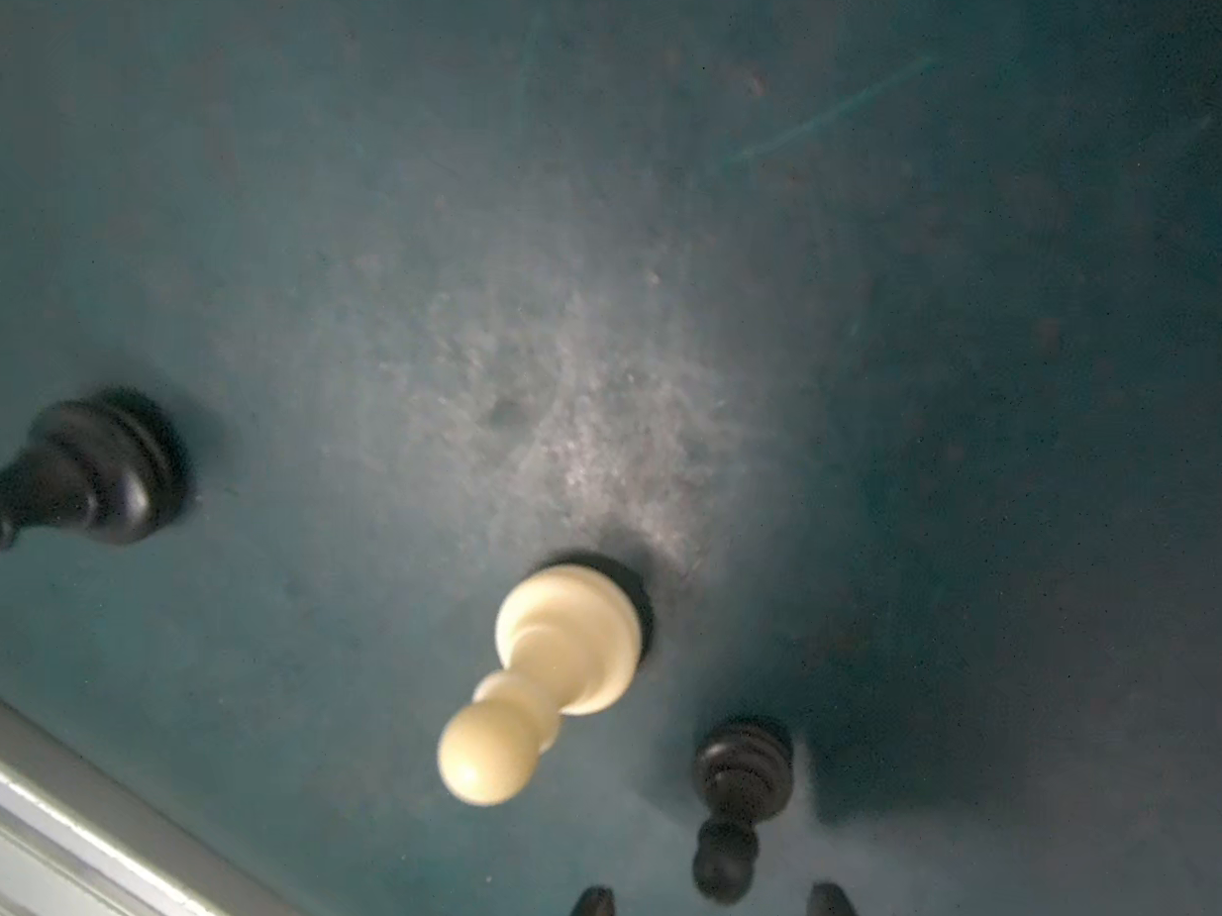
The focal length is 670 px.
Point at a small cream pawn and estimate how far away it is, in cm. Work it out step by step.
Position in the image: (569, 619)
Edge pixels: (491, 804), (599, 572)
Size in pixels = sqrt((599 - 491)^2 + (804 - 572)^2) = 256 px
Actual size: about 3.3 cm
Depth = focal length * actual size / size in pixels = 670 * 3.3 / 256 = 8.6 cm
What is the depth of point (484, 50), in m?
0.079
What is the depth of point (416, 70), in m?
0.081
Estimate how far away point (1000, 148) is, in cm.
7.3
